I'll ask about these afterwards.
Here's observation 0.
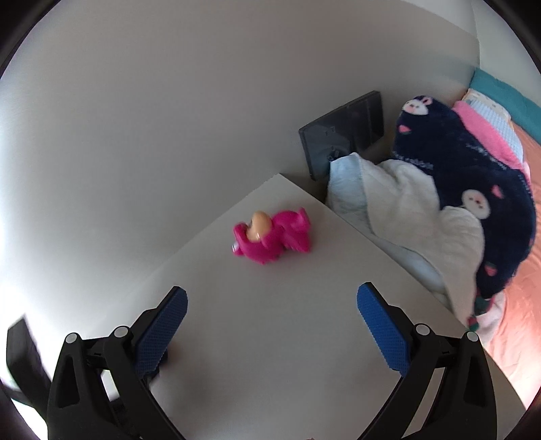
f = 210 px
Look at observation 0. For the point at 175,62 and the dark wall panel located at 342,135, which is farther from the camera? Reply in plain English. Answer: Of the point at 175,62 and the dark wall panel located at 342,135, the more distant from the viewpoint is the dark wall panel located at 342,135.
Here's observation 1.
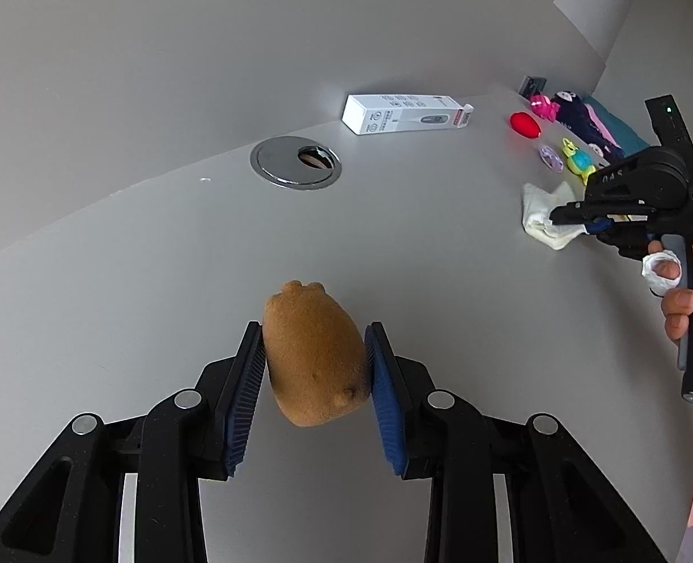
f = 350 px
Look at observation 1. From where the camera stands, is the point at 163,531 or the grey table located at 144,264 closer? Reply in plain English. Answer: Of the point at 163,531 and the grey table located at 144,264, the one in front from the camera's view is the point at 163,531.
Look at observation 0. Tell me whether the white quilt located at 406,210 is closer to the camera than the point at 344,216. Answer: Yep
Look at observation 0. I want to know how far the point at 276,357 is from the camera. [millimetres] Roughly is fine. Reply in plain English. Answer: The camera is separated from the point at 276,357 by 136 mm.
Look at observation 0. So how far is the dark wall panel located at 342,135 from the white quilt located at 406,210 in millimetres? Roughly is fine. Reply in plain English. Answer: The dark wall panel located at 342,135 and the white quilt located at 406,210 sit about 132 mm from each other.
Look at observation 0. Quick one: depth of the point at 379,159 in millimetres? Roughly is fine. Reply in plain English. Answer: The camera sees the point at 379,159 at a depth of 338 mm.
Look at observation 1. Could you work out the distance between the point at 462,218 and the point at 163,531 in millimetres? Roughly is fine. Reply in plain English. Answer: In the real scene, the point at 462,218 and the point at 163,531 are separated by 262 mm, point to point.
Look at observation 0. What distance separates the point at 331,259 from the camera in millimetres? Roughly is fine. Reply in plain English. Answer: Seen from the camera, the point at 331,259 lies at a depth of 167 mm.
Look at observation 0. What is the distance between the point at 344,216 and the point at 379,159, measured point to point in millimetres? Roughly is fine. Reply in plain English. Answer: Straight-line distance, the point at 344,216 to the point at 379,159: 173 mm.
